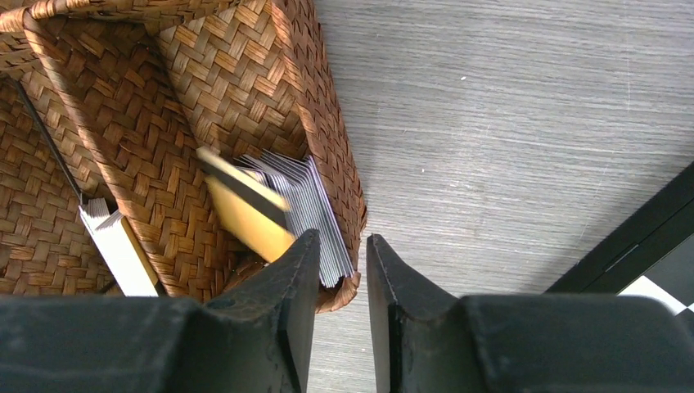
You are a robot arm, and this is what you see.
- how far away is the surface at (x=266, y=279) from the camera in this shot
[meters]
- 0.091 metres
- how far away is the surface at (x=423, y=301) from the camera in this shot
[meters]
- 0.075 metres
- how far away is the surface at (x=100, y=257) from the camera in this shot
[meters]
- 0.243 metres
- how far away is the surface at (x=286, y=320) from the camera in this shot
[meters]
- 0.075 metres
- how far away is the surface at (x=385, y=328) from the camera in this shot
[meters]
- 0.076 metres
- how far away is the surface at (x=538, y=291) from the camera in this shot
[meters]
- 0.248 metres
